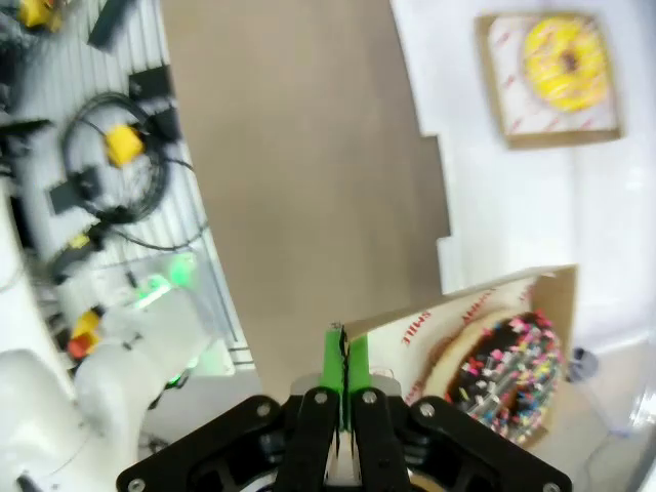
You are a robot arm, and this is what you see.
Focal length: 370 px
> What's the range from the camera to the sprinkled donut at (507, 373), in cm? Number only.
16.1
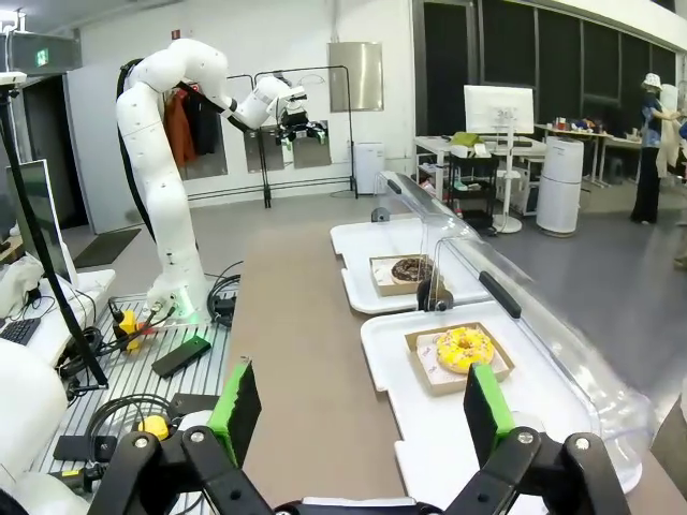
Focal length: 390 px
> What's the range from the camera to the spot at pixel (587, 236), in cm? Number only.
314.6
